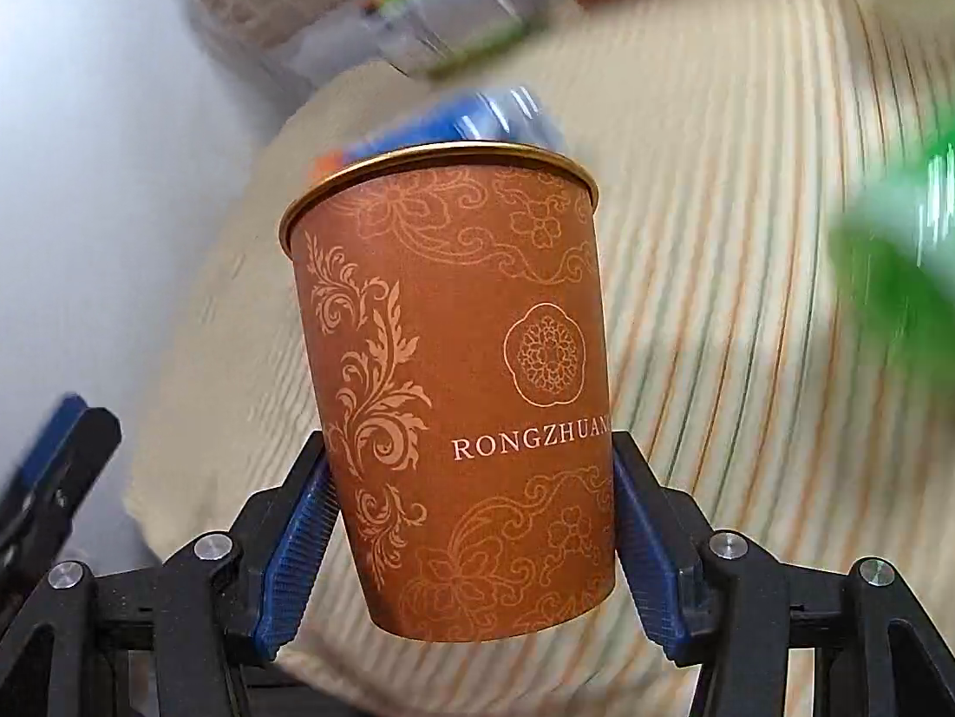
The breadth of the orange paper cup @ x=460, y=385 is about 2.2 in.
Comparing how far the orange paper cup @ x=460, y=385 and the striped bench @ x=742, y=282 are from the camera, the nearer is the orange paper cup.
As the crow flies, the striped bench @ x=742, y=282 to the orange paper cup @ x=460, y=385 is 5.4 in.
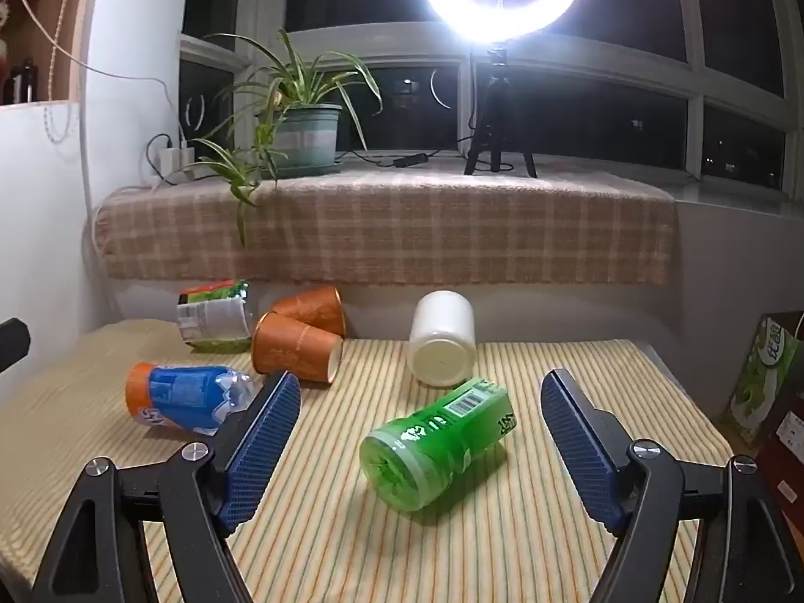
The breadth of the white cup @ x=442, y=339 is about 2.6 in.
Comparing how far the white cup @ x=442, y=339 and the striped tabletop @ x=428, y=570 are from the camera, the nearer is the striped tabletop.
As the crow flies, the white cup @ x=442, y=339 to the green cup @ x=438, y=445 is 5.3 in.
